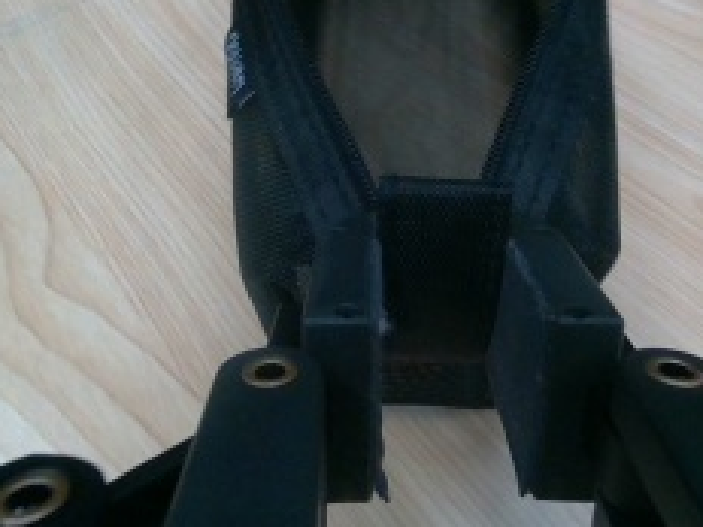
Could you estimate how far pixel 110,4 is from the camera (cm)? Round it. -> 26 centimetres or so.
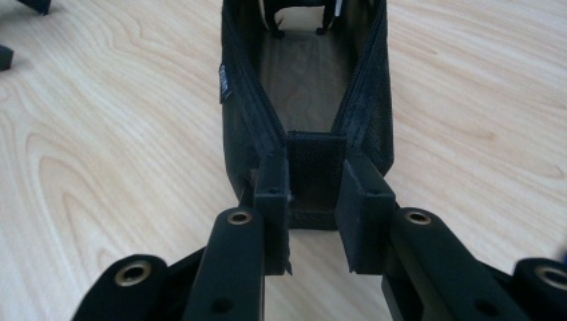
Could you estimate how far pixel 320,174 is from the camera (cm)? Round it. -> 10 centimetres or so.
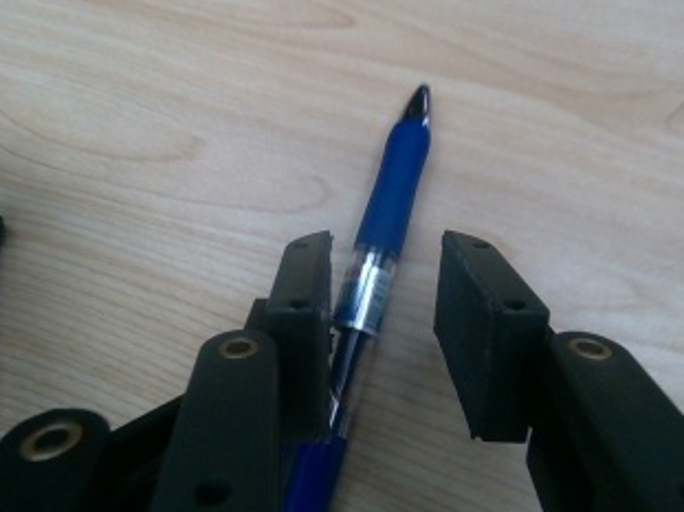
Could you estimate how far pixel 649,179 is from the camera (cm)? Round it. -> 13 centimetres or so.
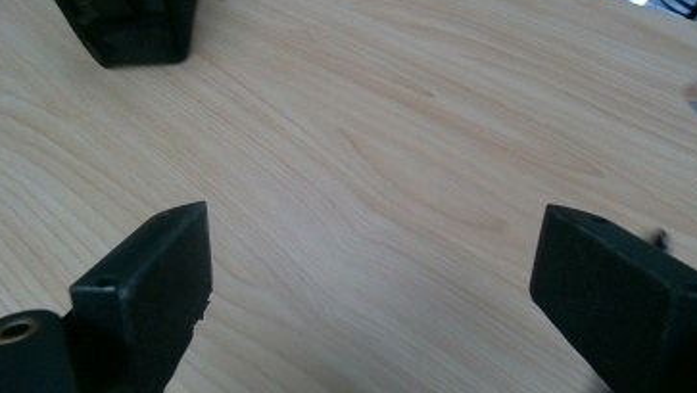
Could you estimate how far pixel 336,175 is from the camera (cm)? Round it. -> 21 centimetres or so.
